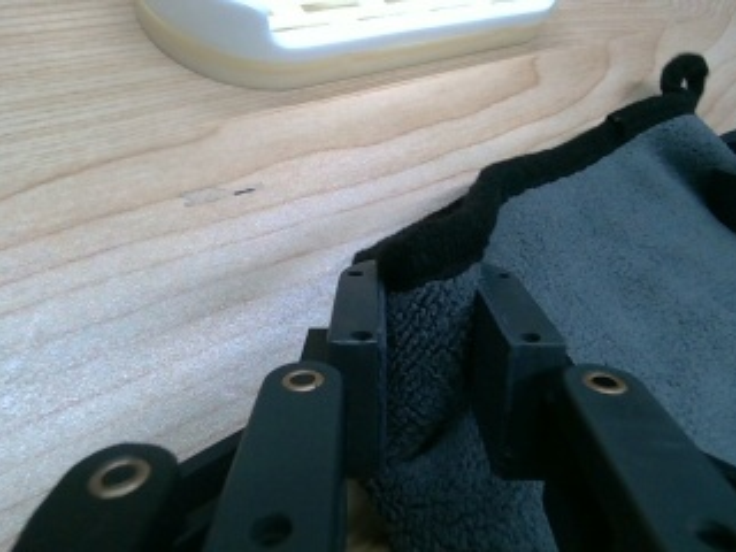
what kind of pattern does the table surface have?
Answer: it has a light wood grain with wavy lines.
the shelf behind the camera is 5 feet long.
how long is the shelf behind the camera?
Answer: it's 5 feet long.
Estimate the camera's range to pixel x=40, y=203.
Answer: Pixel x=40, y=203 is at a depth of 10.8 centimeters.
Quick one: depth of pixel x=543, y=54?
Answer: The z-distance from the camera to pixel x=543, y=54 is 20.4 centimeters.
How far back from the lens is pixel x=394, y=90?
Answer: The z-distance from the camera to pixel x=394, y=90 is 16.2 centimeters.
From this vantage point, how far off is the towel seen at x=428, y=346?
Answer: The towel seen at x=428, y=346 has a depth from the camera of 9.2 centimeters.
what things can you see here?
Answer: a grey cloth with black trim, a white and cream plastic object, a wooden surface and the black gripper jaws.
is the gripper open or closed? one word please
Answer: open
